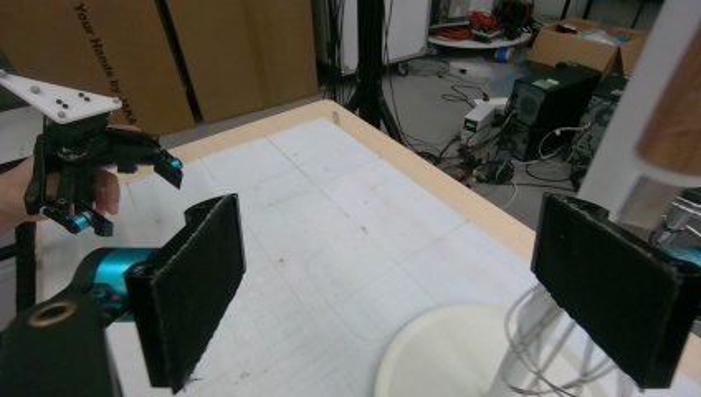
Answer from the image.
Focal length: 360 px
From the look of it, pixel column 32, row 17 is 142.3 cm from the camera.
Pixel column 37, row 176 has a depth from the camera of 32.9 cm.
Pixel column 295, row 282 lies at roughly 43.4 cm from the camera.
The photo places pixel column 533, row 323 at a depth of 19.4 cm.
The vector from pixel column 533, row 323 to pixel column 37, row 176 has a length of 42.1 cm.
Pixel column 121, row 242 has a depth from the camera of 49.3 cm.
